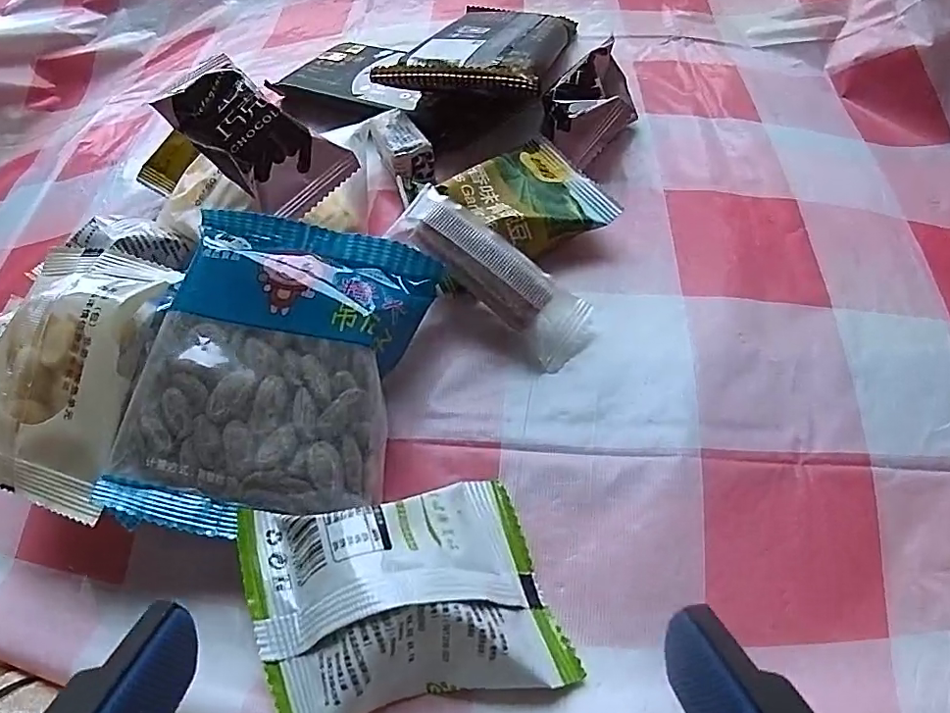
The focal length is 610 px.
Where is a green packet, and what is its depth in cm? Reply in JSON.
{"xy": [371, 605], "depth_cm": 12.0}
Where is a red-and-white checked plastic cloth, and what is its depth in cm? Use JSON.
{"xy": [888, 397], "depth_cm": 15.2}
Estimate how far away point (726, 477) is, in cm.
15.2
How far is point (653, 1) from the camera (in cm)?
26.8
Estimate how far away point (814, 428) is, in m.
0.153
